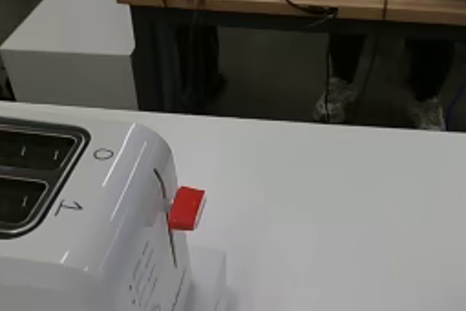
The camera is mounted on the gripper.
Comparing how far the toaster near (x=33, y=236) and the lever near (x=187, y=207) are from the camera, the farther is the lever.
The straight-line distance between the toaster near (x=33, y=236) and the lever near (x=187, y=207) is 0.114 metres.
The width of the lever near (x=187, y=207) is 0.023 metres.
